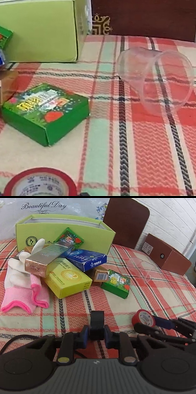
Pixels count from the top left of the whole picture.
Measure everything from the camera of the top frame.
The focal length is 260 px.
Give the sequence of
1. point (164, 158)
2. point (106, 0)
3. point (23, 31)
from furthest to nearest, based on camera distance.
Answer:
point (106, 0) > point (23, 31) > point (164, 158)

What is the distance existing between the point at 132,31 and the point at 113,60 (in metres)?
0.15

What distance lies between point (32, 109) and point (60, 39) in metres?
0.14

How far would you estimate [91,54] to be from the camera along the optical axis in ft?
1.26

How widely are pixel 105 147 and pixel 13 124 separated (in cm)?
8.7

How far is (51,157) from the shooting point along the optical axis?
7.93 inches

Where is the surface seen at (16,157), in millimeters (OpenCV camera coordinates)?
(-66, 48, 198)

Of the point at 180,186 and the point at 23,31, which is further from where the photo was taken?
the point at 23,31

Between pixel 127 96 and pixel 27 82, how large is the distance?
0.12 meters

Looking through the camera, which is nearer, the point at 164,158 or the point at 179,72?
the point at 164,158

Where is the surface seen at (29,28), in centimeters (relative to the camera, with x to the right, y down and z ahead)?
(-8.7, -9.5, 32.8)

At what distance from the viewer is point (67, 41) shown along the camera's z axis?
1.107 feet

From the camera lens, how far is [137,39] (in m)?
0.44

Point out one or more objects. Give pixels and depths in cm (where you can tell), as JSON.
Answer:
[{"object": "plaid cloth", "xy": [194, 173], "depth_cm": 19.3}, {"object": "clear cup", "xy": [156, 79]}]

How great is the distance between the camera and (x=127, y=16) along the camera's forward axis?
18.55 inches

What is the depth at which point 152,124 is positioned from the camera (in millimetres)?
245

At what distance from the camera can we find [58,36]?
33.4cm

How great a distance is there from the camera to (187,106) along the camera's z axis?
27.5cm
